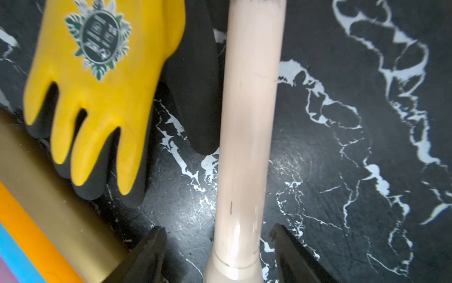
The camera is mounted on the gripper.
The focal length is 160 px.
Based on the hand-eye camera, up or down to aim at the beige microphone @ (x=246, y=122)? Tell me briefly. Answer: Move the hand up.
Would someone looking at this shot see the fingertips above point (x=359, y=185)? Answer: No.
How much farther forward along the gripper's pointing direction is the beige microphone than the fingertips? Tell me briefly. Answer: I'd say 0.022 m.
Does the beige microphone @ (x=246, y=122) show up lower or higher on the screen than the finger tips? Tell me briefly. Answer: The beige microphone @ (x=246, y=122) is higher in the shot.
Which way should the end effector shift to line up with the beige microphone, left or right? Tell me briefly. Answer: Hmm, right.
